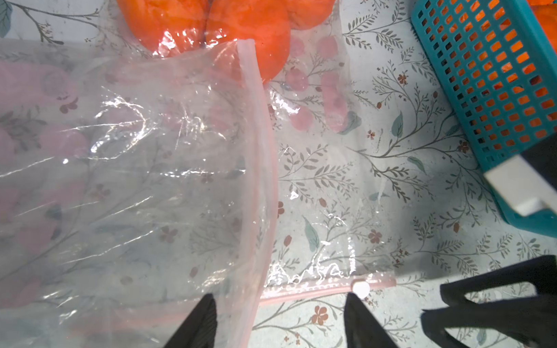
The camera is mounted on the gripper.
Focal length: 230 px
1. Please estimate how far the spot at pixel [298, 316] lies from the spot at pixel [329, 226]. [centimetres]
around 7.9 centimetres
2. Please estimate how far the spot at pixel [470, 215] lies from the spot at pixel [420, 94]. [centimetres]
around 14.3 centimetres
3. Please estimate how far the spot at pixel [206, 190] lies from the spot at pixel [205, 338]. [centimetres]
around 13.0 centimetres
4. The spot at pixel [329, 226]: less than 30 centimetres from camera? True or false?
true
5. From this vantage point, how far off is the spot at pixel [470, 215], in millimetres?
around 260 millimetres
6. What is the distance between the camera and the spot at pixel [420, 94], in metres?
around 0.281 metres
